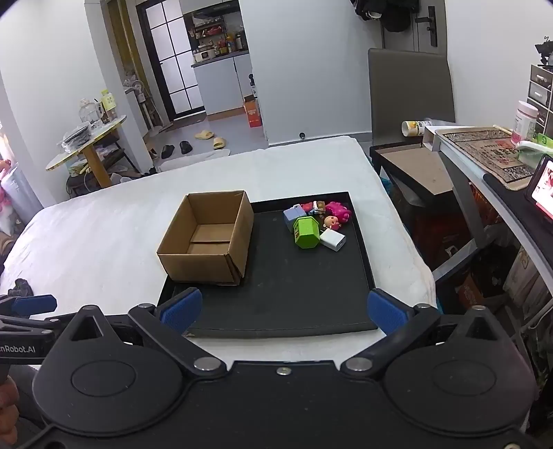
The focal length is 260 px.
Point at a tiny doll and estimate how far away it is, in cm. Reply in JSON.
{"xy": [332, 221], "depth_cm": 57.4}
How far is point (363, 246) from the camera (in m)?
0.509
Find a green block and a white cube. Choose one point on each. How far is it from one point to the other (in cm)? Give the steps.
Green block: pixel (306, 233), depth ≈ 53.5 cm
White cube: pixel (332, 240), depth ≈ 54.3 cm
Gap in the image plane ≈ 5.8 cm
Depth gap = 54.3 - 53.5 = 0.8 cm
Straight-line distance = √(gap in the image plane² + depth gap²) = √(5.8² + 0.8²) = 5.9 cm
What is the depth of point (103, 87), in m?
1.443
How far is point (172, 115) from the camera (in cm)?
334.2
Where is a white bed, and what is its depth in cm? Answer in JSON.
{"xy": [104, 225], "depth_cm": 80.8}
